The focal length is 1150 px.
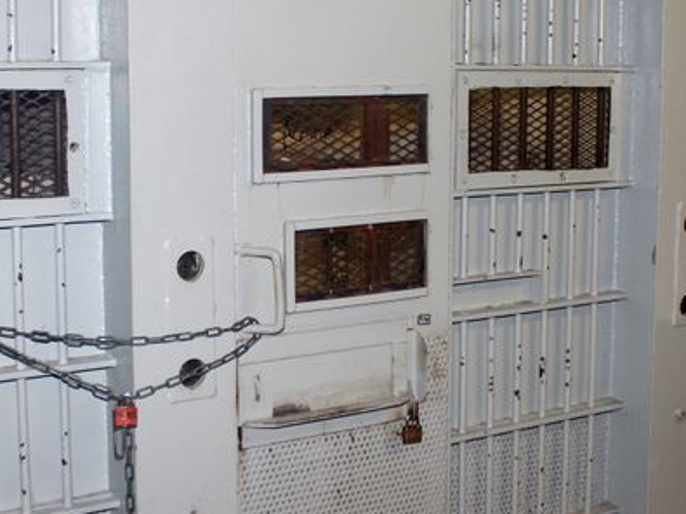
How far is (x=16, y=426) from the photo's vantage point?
3300mm

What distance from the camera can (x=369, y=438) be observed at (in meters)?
3.72

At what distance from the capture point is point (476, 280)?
161 inches

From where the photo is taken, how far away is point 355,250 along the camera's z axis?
363 centimetres

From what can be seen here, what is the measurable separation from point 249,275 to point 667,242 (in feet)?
5.63

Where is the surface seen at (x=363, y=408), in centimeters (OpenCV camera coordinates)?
(7, 48, 366)

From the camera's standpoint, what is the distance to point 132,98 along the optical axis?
312cm

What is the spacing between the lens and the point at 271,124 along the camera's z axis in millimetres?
3433

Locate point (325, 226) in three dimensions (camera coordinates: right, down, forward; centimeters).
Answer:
(-5, -9, 355)

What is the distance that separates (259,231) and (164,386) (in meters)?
0.55

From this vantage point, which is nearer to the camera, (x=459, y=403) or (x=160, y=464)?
(x=160, y=464)

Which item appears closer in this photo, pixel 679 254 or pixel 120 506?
pixel 120 506

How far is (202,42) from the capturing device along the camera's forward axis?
10.5 feet

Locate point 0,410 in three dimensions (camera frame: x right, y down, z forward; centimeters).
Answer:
(-96, 43, 328)

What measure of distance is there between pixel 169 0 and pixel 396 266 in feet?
3.73

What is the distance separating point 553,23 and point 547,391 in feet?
4.51

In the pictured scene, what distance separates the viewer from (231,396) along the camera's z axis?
134 inches

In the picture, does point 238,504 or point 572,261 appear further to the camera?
point 572,261

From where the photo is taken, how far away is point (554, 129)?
4.13 metres

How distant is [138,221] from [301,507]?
1.09 meters

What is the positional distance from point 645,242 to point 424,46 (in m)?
1.25
